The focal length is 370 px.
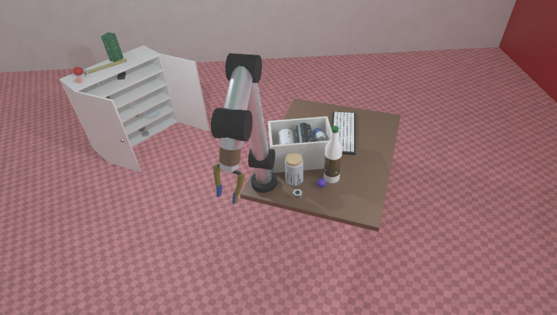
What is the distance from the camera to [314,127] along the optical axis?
1914 millimetres

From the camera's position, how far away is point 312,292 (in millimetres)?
2137

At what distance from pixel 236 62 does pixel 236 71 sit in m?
0.037

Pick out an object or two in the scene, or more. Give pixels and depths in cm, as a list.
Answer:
- bottle (333,157): 166.6 cm
- jar (294,168): 169.1 cm
- keyboard (345,130): 203.7 cm

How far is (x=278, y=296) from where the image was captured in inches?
83.79

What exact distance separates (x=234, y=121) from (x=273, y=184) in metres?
0.701

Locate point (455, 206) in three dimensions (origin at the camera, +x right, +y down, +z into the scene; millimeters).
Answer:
(1210, 335, 2558)

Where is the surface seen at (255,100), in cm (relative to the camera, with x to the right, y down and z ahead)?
(-8.4, -20.7, 135.1)

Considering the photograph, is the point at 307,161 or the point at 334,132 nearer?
the point at 334,132

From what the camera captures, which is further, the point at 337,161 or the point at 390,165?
the point at 390,165

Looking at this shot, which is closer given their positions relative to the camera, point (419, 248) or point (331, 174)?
point (331, 174)

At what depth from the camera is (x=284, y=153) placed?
5.779 feet

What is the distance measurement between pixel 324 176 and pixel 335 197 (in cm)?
12.8

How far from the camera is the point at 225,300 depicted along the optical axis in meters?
2.124

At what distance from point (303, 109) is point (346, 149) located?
442mm

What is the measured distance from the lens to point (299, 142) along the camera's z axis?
1.776 metres

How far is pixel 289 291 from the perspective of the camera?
2149 millimetres

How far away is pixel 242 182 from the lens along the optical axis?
119.2 centimetres
